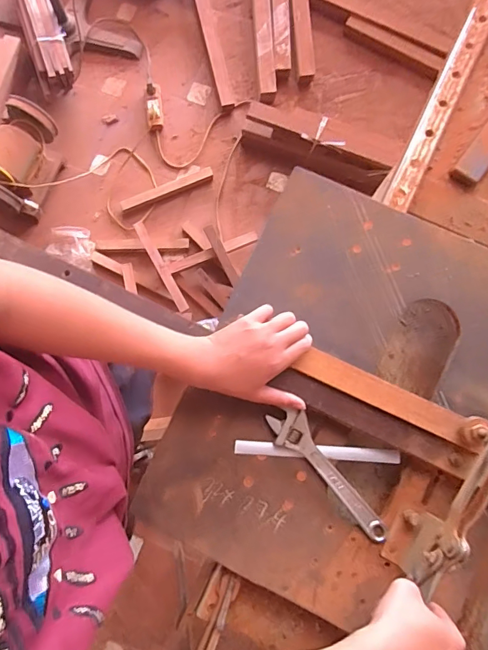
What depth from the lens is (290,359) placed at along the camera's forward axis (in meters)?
0.50

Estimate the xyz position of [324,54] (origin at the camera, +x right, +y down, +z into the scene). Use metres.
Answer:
(0.280, -0.977, 1.619)

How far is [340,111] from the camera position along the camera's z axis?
5.307 ft

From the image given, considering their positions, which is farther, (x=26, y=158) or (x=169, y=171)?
(x=169, y=171)

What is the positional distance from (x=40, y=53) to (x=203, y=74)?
22.24 inches

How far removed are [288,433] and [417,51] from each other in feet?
5.47

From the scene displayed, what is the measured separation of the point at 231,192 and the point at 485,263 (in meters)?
1.04

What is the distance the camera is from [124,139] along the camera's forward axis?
1.48m

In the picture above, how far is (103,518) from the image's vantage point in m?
0.39

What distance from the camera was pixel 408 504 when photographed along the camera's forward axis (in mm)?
545

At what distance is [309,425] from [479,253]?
31.7 centimetres

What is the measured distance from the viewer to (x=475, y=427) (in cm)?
51.4

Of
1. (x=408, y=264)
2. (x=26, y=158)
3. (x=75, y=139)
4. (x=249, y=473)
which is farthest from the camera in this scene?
(x=75, y=139)

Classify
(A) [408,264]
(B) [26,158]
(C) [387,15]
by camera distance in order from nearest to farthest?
(A) [408,264], (B) [26,158], (C) [387,15]

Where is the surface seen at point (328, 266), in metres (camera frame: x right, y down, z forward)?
(0.109, -0.077, 0.592)

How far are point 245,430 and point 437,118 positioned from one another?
523 mm

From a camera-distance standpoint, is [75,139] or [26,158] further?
[75,139]

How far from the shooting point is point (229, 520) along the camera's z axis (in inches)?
20.52

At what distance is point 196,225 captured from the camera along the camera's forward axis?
4.851 feet

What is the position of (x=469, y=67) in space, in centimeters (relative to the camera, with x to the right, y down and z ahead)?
(32.5, -37.7, 68.4)

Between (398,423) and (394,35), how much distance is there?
1.66m

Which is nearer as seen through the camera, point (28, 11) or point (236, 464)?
point (236, 464)

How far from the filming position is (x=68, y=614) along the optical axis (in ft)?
0.97
